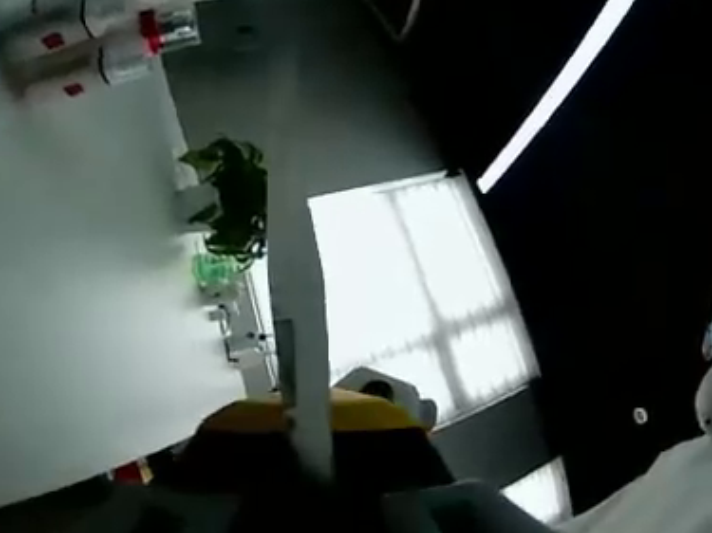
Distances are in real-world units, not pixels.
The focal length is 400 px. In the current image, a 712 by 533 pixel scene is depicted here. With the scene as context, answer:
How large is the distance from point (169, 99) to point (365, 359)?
1926mm

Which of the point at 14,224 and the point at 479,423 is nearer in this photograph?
the point at 14,224

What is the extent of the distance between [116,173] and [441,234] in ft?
8.604

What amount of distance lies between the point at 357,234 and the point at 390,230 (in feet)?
0.791

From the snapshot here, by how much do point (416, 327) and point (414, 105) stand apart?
1836mm

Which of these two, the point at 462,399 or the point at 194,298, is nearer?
the point at 194,298

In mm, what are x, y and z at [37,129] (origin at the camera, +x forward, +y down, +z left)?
(255, -112, 280)

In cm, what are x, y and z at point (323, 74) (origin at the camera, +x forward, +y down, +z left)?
(306.7, -159.3, 24.5)

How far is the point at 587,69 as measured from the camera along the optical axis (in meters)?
1.533

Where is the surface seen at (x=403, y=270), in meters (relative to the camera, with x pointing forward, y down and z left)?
(2.784, 0.030, -0.330)

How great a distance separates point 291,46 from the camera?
3.077 meters

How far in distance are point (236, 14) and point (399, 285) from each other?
9.295 ft

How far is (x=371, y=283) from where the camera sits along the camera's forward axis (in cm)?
271.3

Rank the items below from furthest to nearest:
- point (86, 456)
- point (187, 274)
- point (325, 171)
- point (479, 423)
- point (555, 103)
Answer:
point (325, 171) > point (479, 423) > point (555, 103) > point (187, 274) > point (86, 456)

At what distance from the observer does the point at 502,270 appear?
9.643 ft

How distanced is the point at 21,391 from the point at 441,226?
9.586 feet

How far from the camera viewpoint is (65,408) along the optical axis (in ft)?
0.773

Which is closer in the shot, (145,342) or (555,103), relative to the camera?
(145,342)

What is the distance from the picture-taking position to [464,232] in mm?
2972

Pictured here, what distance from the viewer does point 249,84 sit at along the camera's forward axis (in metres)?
2.881

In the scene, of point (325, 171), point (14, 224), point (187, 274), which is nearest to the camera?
point (14, 224)

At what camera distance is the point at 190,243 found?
1192mm

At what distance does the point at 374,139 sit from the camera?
9.857ft
